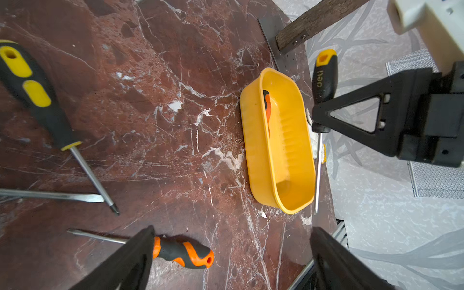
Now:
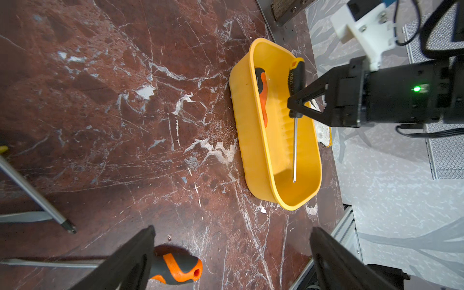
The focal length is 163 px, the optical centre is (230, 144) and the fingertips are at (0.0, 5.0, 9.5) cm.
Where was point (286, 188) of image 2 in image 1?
[285, 195]
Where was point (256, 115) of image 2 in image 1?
[263, 129]
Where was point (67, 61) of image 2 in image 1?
[121, 79]
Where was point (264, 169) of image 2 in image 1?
[268, 175]
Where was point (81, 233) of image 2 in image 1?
[122, 215]
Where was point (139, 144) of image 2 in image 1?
[168, 148]
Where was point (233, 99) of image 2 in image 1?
[242, 116]
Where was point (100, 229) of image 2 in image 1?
[136, 214]
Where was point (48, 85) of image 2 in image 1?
[108, 97]
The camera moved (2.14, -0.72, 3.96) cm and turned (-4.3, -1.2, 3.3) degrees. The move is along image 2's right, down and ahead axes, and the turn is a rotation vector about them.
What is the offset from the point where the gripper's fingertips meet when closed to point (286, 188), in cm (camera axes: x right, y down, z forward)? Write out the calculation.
In image 1: (285, 195)
Lens distortion: small
Corrected for the turn = (285, 195) rotated by (4.3, 1.2, -3.3) degrees = (290, 179)
Disparity in y = 179 - 188 = -9 px, too small to triangulate
Estimated depth ~ 30.7 cm
Right of the camera ~ 10.5 cm
Down from the camera ~ 7.9 cm
From the fingertips = (right, down, depth) - fingertips = (10.5, 7.9, 30.7) - (0.0, 5.0, 9.5) = (10.5, 2.9, 21.2) cm
Would closing now pinch that exact spot? no
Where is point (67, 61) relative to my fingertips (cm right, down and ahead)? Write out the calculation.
In image 1: (121, 79)
Lens distortion: small
Corrected for the turn = (121, 79) rotated by (4.3, 1.2, -3.3) degrees = (119, 72)
Disparity in x = 119 - 67 = 52 px
Pixels from centre = 119 - 230 = -111 px
Depth = (focal length * move right - pixels from centre * move ahead) / disparity = (163 * 2.14 - (-111) * 3.96) / 52 = (348.82 - (-439.56)) / 52 = 788.38 / 52 = 15.2 cm
Right of the camera ~ -15.3 cm
Down from the camera ~ -7.2 cm
From the fingertips = (right, down, depth) - fingertips = (-15.3, -7.2, 15.2) - (0.0, 5.0, 9.5) = (-15.3, -12.2, 5.7) cm
Would closing now pinch that exact spot? no
